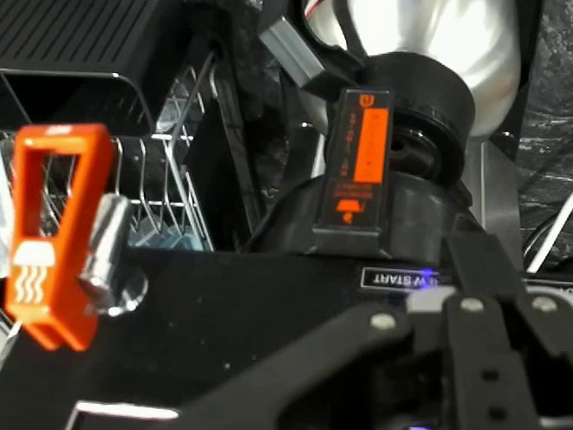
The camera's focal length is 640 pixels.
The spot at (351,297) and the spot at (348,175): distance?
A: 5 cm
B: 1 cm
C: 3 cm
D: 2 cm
A
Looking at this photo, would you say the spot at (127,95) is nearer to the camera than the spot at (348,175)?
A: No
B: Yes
A
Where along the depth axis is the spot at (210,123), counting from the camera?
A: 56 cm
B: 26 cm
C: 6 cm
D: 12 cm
A
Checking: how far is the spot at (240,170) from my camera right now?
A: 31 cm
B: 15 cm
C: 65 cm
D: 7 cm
C
